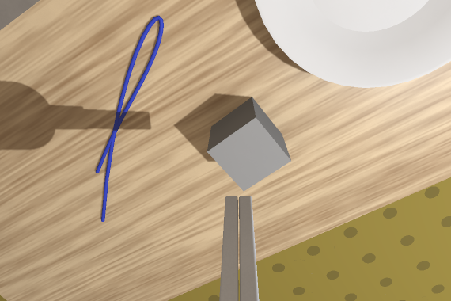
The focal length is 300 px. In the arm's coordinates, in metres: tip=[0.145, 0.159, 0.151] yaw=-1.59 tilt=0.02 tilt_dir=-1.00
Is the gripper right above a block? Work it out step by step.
Block: pixel (248, 145)
Going straight down, the gripper lands at: (237, 149)
Error right in the image ≈ 0.009 m
Error up in the image ≈ 0.003 m
Image right, in the arm's axes = (cos(yaw), sin(yaw)) = (cos(-1.59), sin(-1.59)) = (-0.019, -1.000)
Image up, in the arm's axes = (-sin(yaw), cos(yaw)) = (1.000, -0.019)
Move = error right · image right + error up · image up = 0.009 · (-0.019, -1.000) + 0.003 · (1.000, -0.019) = (0.003, -0.009) m
Target = tip + move = (0.145, 0.159) + (0.003, -0.009) = (0.148, 0.150) m
Distance to move = √(0.003² + (-0.009)²) = 0.009 m
Lined up (within 0.02 m)? 0.009 < 0.02, so yes
